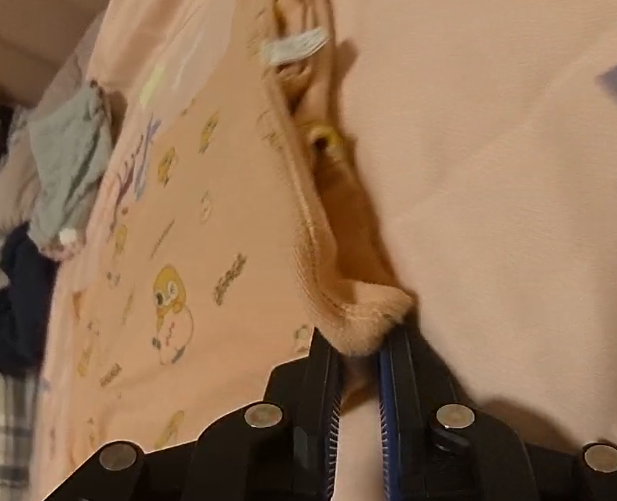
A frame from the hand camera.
* **the surface at (x=611, y=80) depth from viewpoint (inches):** 3.0
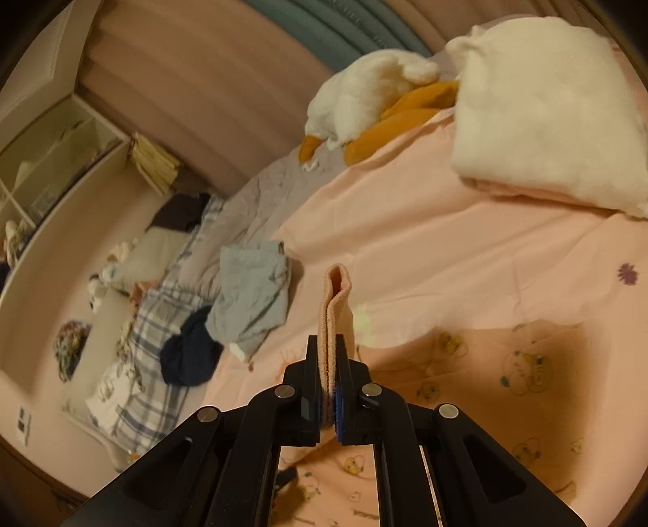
* **the surface at (x=216, y=413) depth from viewpoint (inches):** 2.5
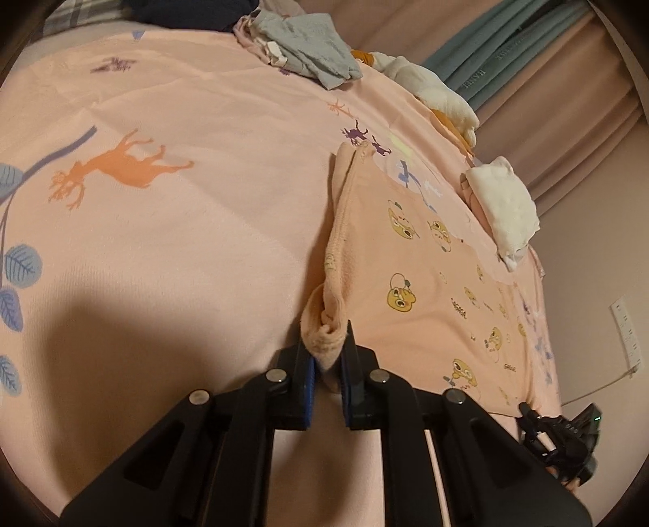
* **the surface at (x=423, y=181) depth from viewpoint (inches):** 15.8
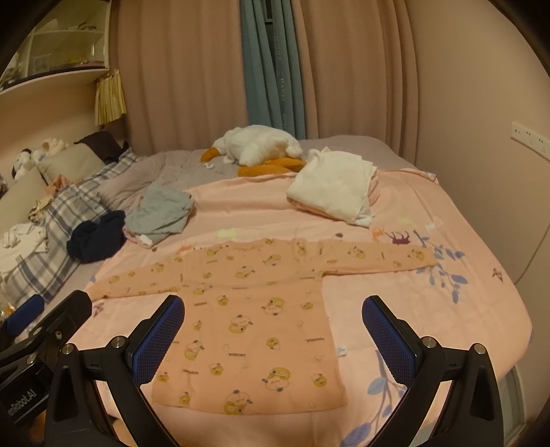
* **the surface at (x=306, y=257) depth from viewpoint (inches):** 21.6
